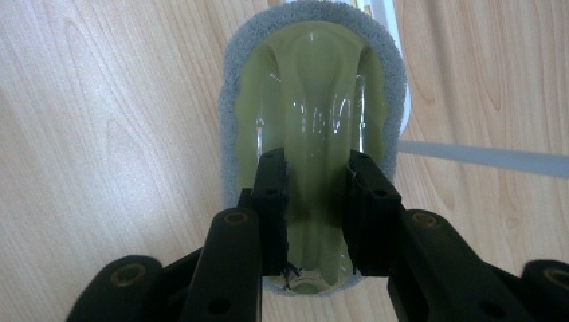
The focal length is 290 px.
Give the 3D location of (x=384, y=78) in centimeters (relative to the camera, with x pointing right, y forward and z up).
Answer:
(3.9, 11.1, 3.2)

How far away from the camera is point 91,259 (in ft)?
0.61

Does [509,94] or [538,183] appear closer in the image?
[509,94]

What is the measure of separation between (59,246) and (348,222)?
0.19 meters

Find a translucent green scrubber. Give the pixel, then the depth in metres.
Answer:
(316,101), 0.093 metres

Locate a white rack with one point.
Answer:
(395, 40)

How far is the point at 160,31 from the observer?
17.7cm

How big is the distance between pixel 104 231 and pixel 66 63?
0.10m

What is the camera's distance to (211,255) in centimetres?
6.1

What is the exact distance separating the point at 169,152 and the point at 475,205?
10.01 inches

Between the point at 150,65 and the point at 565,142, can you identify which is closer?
the point at 150,65

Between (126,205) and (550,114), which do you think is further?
(550,114)

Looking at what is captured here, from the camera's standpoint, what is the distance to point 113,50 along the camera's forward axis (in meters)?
0.17

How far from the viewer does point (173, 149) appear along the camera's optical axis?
7.44 inches

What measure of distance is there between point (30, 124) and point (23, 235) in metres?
0.07

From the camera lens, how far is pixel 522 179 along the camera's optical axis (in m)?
0.26

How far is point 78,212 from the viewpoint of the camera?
0.594ft

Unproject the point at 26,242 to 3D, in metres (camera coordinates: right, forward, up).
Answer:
(-0.157, 0.177, -0.049)

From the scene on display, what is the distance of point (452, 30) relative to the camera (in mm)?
224
